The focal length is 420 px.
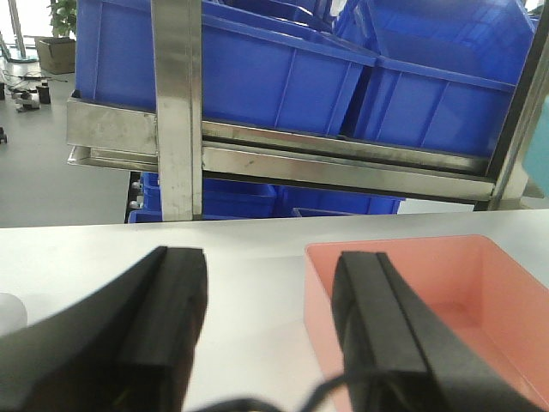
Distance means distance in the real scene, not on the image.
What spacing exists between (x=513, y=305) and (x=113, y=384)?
20.17 inches

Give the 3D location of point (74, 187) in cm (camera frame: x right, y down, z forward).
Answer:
(-95.2, 0.1, 212.9)

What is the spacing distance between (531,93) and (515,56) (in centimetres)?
27.1

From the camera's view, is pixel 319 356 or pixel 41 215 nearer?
pixel 319 356

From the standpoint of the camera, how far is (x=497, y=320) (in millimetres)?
496

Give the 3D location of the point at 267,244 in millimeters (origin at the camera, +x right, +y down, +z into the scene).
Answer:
(4, 86, 636)

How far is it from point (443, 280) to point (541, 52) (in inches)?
17.67

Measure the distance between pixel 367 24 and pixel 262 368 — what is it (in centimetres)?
66.3

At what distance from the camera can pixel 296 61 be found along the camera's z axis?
26.97 inches

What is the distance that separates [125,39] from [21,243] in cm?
31.7

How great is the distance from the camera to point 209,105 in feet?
2.229

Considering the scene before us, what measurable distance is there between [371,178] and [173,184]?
1.128 ft

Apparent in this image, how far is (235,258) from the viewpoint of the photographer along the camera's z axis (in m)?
0.595

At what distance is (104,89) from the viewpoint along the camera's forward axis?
634 millimetres

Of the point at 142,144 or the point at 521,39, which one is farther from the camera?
the point at 521,39

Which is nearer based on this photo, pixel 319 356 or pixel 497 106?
pixel 319 356

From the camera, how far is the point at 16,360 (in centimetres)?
6.3

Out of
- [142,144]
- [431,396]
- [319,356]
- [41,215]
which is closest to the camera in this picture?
[431,396]

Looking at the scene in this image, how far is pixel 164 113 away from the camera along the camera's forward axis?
0.593 meters

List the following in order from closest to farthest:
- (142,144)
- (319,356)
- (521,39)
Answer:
(319,356) → (142,144) → (521,39)

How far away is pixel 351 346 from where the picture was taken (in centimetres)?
9.3

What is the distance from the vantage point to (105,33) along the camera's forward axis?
1.966 ft

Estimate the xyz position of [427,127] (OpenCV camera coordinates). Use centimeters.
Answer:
(30.5, -11.2, 79.7)
